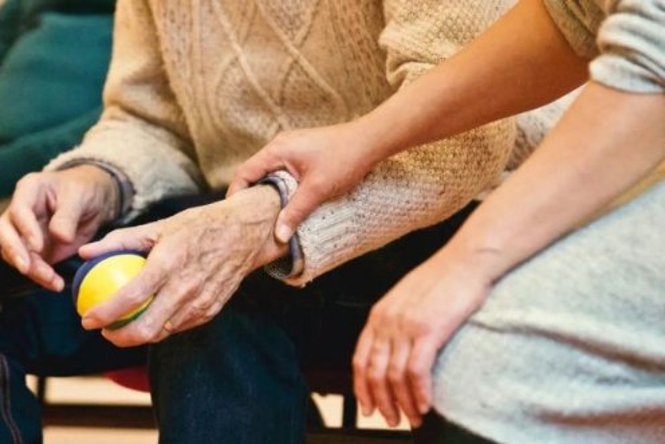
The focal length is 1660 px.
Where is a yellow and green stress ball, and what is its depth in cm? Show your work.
Position in the image: (107, 282)
Endpoints: (75, 306), (142, 255)
Span in the image = √((142 - 75)² + (306 - 255)²) = 84 px
Actual span ≈ 6.3 cm
Depth = focal length × actual span / span in the image = 1660 × 6.3 / 84 = 124.5 cm
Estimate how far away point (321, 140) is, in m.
1.302
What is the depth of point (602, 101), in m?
1.109
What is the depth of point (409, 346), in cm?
113.1
